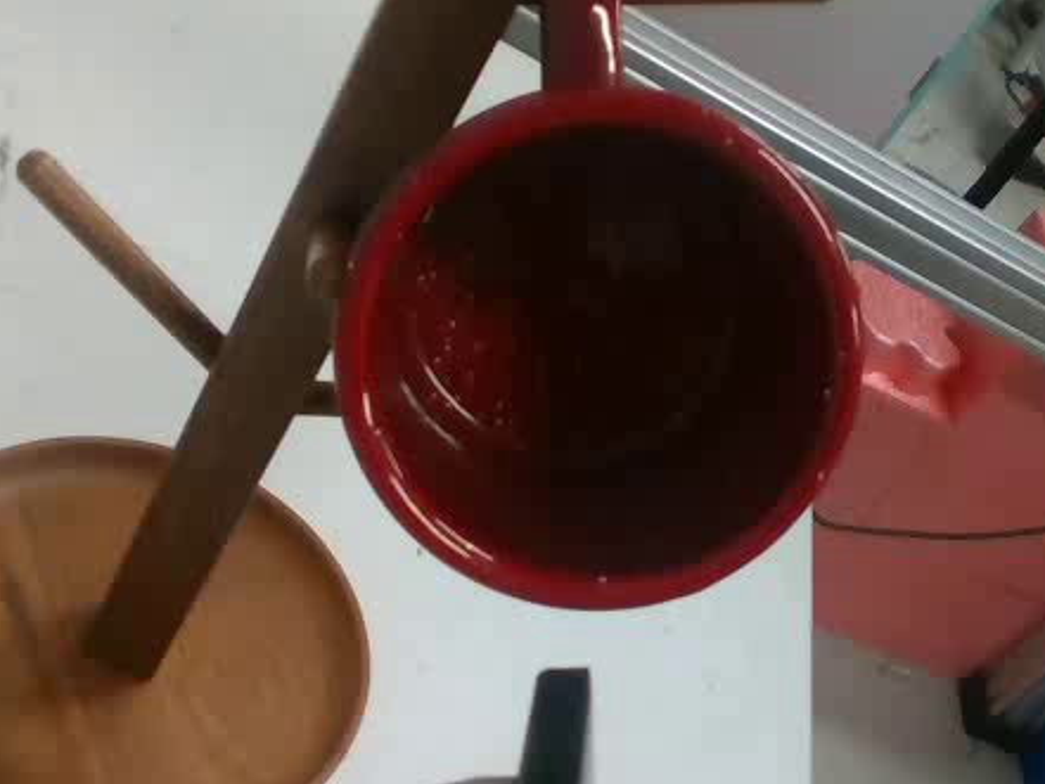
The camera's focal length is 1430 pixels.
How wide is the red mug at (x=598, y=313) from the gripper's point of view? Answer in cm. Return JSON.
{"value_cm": 9.9}
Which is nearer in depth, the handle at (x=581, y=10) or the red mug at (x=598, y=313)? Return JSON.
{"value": "handle"}
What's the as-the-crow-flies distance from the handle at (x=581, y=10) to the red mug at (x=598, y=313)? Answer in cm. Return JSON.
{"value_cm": 9.0}
